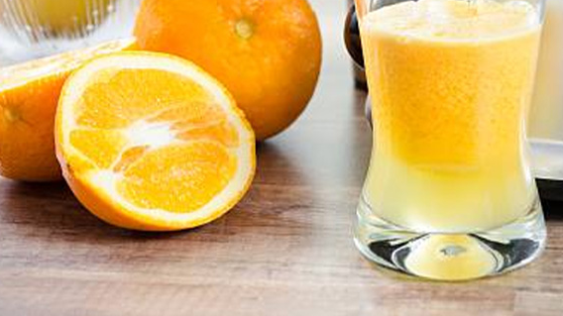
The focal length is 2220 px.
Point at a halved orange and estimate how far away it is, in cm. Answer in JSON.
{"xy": [152, 143], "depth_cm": 83.4}
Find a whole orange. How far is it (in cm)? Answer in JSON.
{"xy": [238, 33], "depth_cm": 88.8}
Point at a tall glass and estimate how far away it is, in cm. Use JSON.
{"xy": [450, 79], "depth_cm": 78.2}
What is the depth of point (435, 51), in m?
0.779
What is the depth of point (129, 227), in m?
0.831
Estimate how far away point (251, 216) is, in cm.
85.2
